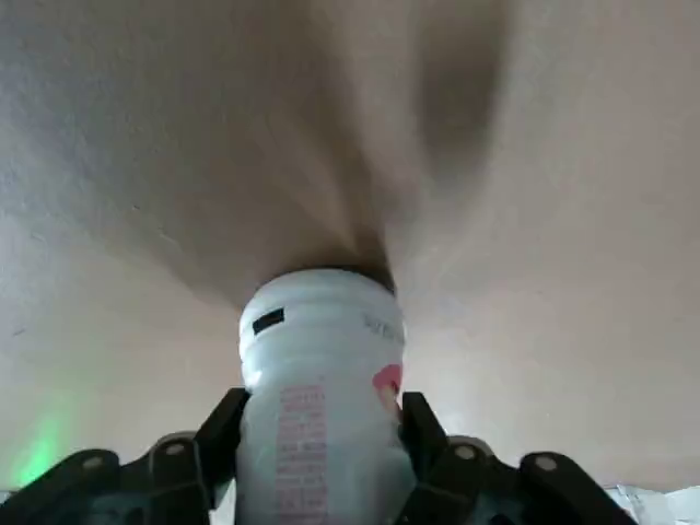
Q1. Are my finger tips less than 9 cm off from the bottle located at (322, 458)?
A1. yes

